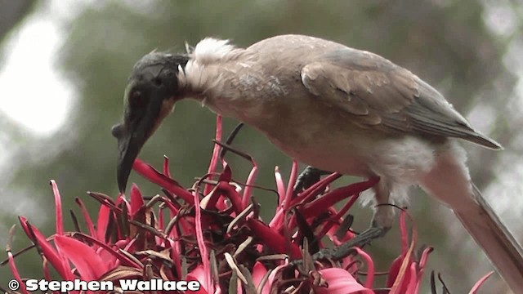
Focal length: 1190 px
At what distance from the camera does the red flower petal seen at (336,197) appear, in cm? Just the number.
69.0

